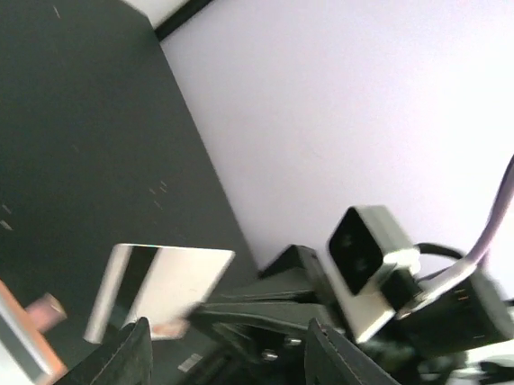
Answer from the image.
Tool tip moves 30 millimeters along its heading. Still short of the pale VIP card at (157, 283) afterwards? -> yep
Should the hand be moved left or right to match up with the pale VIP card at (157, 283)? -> Should be left.
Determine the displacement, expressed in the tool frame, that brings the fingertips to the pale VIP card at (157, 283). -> Shift 34 millimeters to the left, 27 millimeters down and 63 millimeters forward.
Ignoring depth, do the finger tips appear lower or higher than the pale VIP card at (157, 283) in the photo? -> The finger tips are lower in the photo.
